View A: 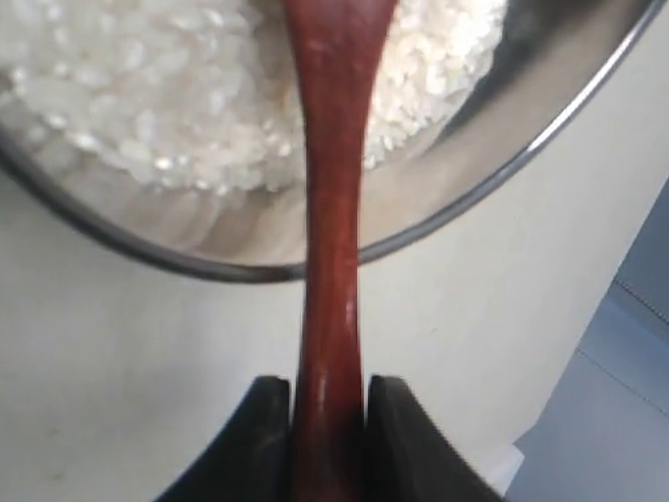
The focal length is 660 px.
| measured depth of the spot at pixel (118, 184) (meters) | 0.09 |
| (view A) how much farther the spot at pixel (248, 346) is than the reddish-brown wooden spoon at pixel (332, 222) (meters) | 0.14 |
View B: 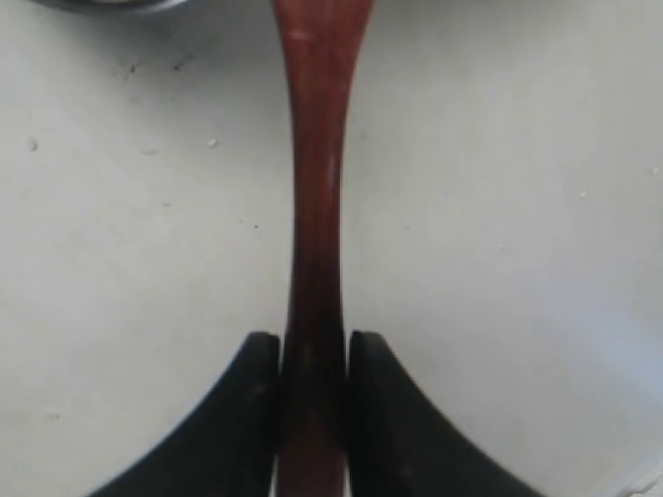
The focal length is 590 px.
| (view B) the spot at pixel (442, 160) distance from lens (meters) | 0.26 |
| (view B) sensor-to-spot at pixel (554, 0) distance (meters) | 0.24 |
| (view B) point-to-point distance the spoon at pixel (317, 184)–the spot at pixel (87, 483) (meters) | 0.24 |
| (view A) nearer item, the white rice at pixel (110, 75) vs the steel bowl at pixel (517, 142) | white rice |
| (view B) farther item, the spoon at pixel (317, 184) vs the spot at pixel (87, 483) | spot at pixel (87, 483) |
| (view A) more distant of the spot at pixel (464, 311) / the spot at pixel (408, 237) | spot at pixel (464, 311) |
